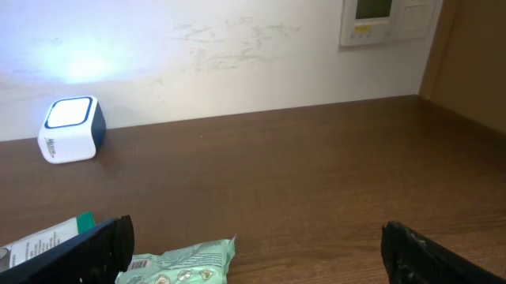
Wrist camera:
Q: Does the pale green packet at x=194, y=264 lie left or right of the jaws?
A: left
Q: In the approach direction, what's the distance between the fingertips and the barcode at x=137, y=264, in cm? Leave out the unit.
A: 10.1
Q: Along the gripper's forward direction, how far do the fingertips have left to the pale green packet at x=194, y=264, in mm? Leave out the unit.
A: 86
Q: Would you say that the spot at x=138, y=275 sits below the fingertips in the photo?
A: yes
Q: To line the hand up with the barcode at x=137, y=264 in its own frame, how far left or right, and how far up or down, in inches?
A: 4.3 left, 5.5 down
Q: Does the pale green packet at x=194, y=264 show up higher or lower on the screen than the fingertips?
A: lower
